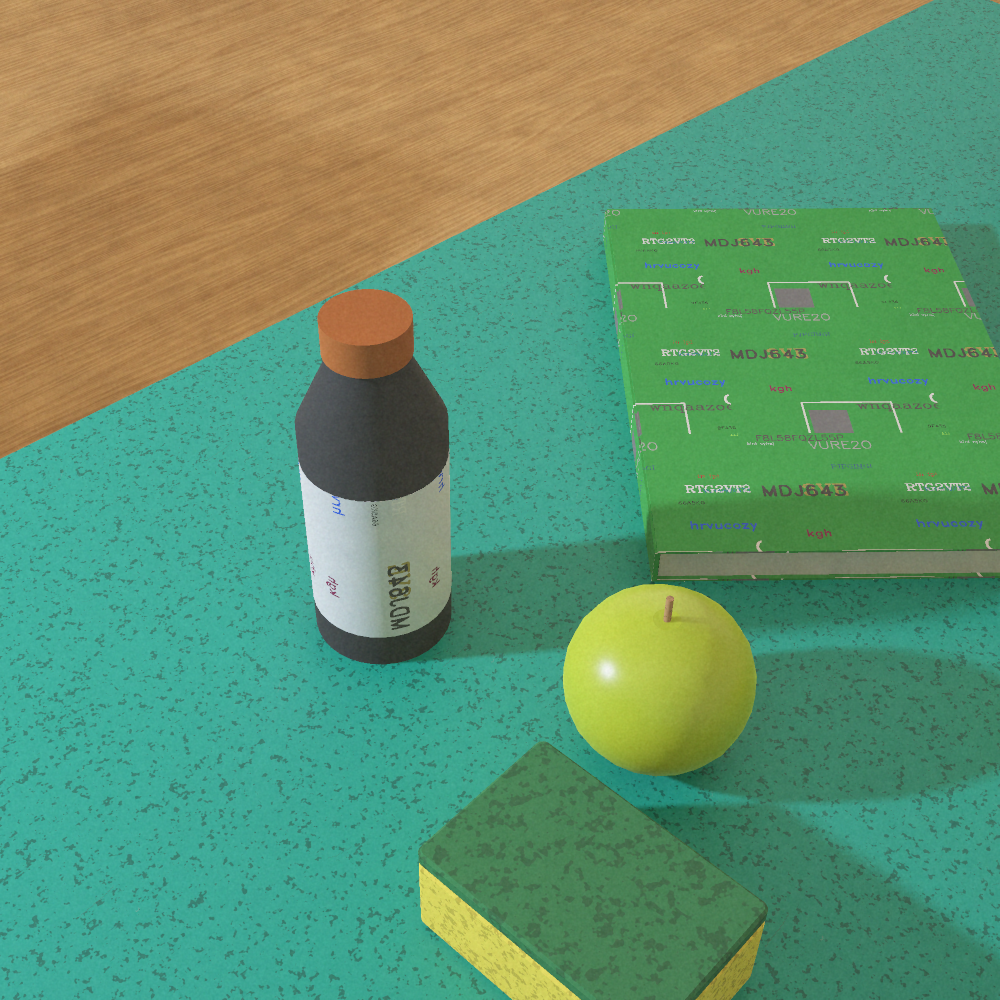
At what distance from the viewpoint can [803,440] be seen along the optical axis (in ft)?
1.963

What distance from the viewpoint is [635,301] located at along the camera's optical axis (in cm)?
66.8

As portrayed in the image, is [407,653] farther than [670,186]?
No

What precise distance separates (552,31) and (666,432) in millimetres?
2006

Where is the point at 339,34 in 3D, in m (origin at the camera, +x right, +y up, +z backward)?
(-0.272, 0.788, -2.435)

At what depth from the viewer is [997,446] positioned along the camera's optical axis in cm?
59.7

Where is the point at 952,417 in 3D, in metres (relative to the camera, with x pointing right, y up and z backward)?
(0.192, 0.035, -0.610)

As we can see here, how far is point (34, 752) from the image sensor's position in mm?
498

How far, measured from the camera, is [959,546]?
1.818 feet

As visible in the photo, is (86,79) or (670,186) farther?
(86,79)

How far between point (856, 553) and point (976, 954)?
163 millimetres

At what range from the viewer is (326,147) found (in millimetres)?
2162

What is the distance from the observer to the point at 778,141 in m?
0.810

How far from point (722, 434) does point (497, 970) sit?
0.845ft

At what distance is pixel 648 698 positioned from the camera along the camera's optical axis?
0.456 metres

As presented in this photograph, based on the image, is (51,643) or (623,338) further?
(623,338)

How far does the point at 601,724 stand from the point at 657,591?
0.048 metres
